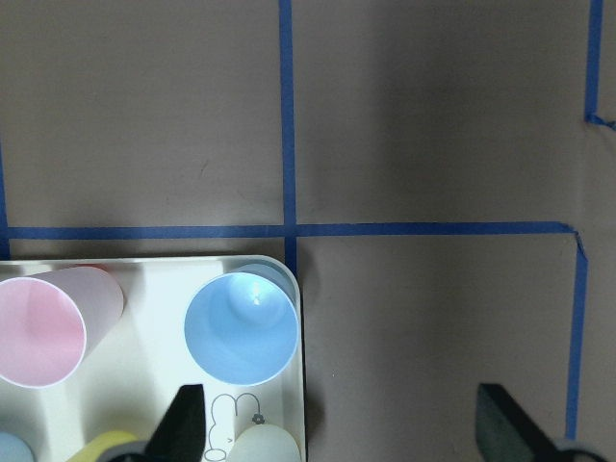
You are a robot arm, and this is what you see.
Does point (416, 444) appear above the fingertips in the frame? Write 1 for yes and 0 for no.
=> 0.
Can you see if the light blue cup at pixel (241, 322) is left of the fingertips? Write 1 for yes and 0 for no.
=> 1
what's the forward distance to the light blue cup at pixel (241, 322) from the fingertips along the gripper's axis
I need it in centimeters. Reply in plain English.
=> To be level with the light blue cup at pixel (241, 322), the gripper must still advance 20.4 cm.
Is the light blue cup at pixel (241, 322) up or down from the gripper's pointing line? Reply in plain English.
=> In the gripper frame, pointing straight at the light blue cup at pixel (241, 322) requires the gripper to move down.
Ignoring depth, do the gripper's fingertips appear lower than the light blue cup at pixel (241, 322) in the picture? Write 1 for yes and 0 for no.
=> 1.
